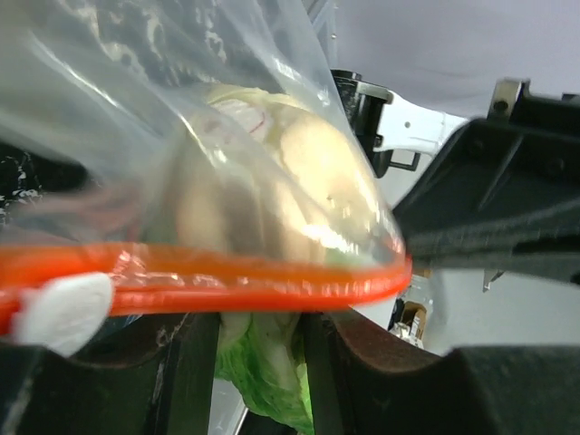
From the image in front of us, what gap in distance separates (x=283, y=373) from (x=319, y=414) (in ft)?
0.076

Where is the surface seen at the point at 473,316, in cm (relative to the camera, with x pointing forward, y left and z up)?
(249.5, -113.7, -61.8)

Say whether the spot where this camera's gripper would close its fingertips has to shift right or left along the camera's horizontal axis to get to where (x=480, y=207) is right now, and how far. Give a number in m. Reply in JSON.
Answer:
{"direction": "right", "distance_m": 0.080}

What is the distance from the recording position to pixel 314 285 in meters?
0.109

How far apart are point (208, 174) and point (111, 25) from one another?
213 mm

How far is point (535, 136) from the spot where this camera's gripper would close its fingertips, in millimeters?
124

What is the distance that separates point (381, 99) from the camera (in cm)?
40.8

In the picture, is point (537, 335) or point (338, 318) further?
point (537, 335)

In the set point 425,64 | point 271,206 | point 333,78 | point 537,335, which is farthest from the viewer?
point 537,335

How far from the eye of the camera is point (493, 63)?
63.2 centimetres

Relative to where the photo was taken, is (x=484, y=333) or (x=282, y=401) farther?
(x=484, y=333)

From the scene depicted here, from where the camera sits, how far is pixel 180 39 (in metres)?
0.323

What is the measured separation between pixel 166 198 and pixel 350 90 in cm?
32.0

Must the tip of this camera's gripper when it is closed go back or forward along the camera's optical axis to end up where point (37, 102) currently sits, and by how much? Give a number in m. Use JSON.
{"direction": "forward", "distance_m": 0.074}

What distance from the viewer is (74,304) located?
0.072 meters

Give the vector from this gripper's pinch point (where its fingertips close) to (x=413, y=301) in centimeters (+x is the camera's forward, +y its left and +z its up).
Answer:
(239.9, -79.6, -51.6)

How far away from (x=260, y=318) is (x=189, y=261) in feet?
0.134

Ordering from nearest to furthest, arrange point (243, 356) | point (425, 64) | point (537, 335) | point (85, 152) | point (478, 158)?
point (243, 356) → point (478, 158) → point (85, 152) → point (425, 64) → point (537, 335)

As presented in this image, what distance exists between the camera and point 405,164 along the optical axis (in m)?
2.155

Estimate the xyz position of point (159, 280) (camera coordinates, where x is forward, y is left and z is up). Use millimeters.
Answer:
(89, 30, -15)

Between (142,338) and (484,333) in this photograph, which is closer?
(142,338)

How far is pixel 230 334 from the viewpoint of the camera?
134 millimetres

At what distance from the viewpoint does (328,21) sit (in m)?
0.630

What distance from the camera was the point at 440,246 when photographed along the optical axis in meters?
0.137

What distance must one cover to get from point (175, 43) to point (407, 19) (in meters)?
0.441

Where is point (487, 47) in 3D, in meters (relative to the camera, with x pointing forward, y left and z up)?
(0.613, -0.299, 0.259)
